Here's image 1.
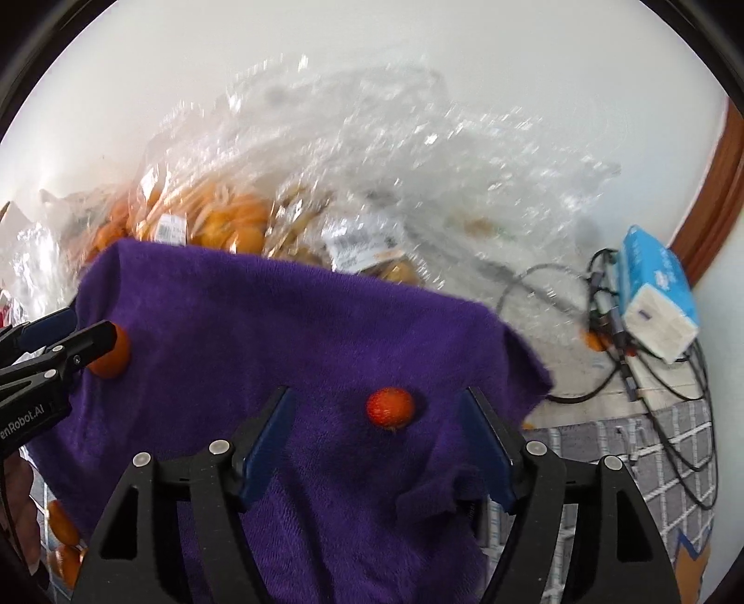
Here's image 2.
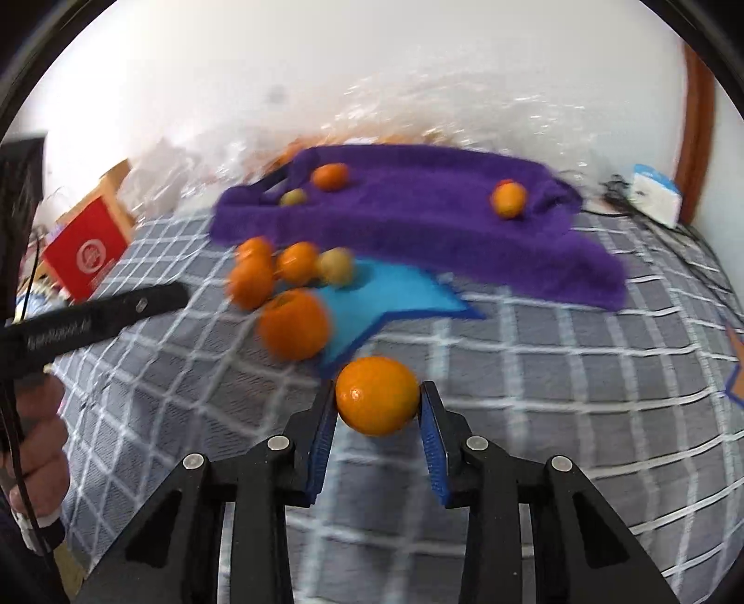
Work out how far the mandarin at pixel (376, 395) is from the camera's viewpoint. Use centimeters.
Close to 9.9 cm.
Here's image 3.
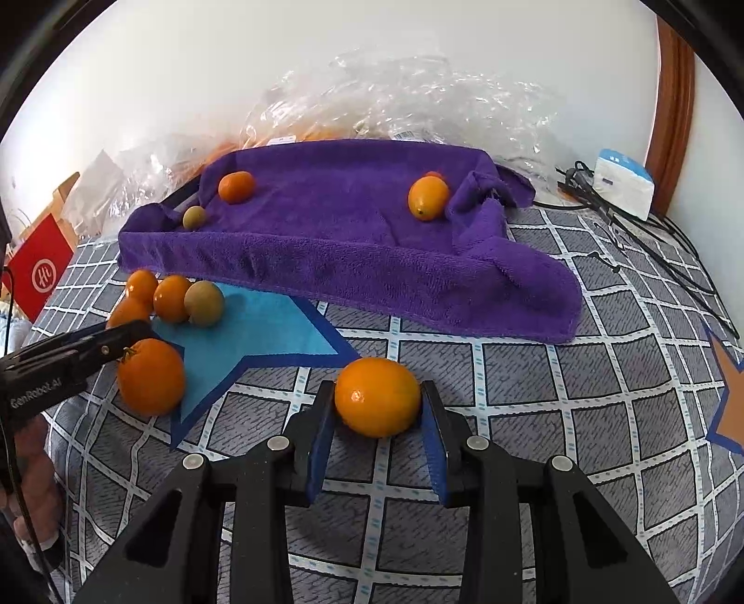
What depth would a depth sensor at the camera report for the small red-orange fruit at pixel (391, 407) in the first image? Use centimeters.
I'd say 13.3 cm.
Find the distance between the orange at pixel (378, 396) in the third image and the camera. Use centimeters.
Its depth is about 9.9 cm.
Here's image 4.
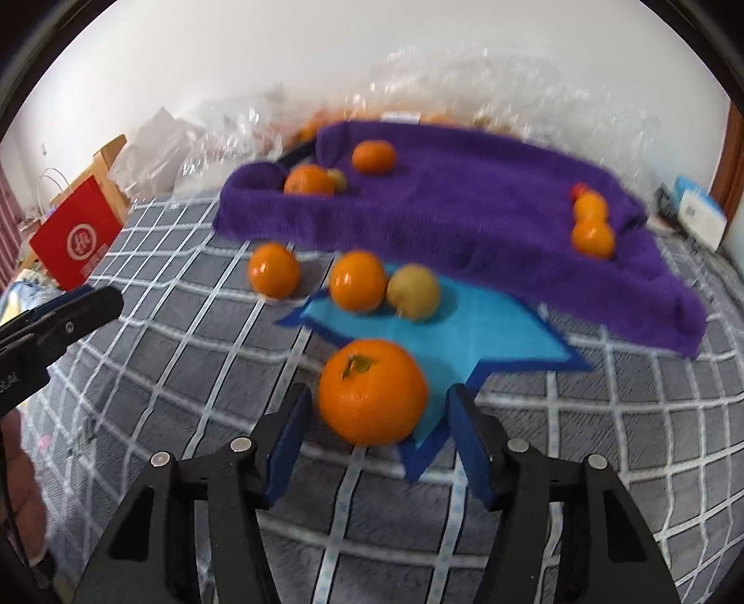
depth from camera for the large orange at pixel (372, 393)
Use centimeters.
It's 9.2 cm away.
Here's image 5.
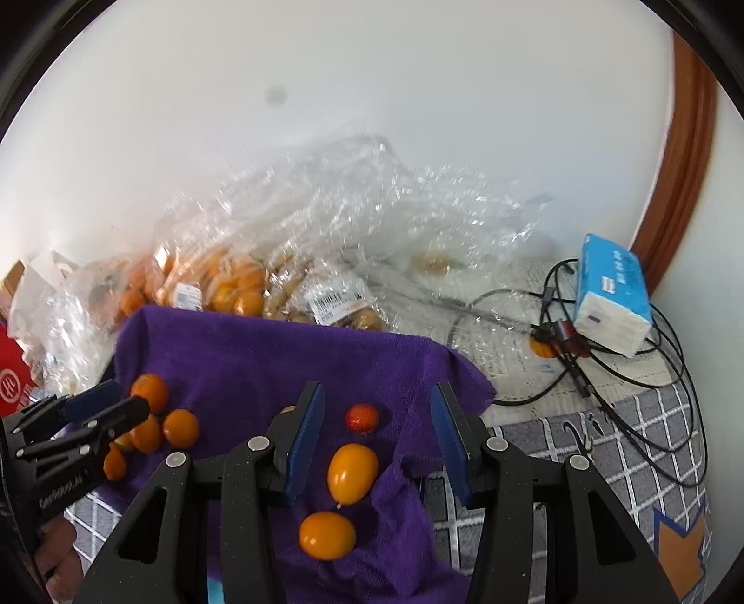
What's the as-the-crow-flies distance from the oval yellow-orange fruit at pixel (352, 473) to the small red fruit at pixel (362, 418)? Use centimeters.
About 4.1 cm, straight-line.
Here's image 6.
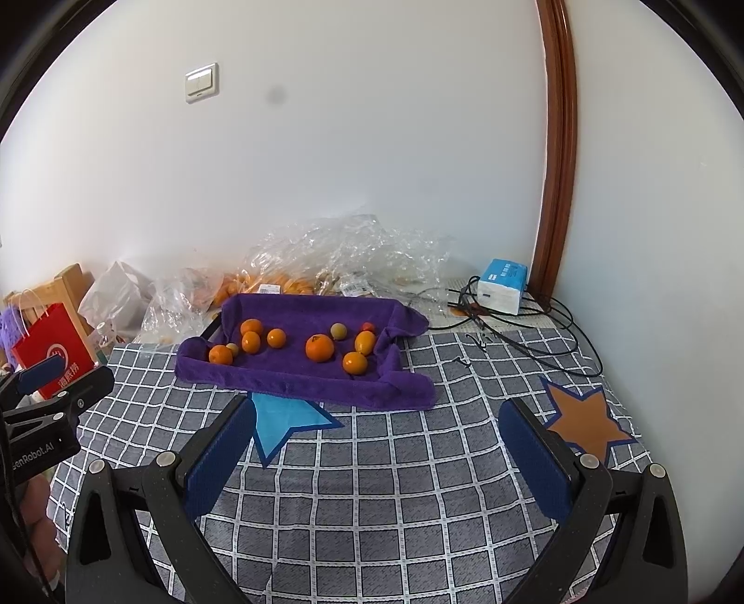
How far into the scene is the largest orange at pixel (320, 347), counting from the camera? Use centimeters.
It's 40.6 cm away.
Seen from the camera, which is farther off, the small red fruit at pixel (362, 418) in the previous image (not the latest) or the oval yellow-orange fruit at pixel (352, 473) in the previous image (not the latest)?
The small red fruit lies farther out.
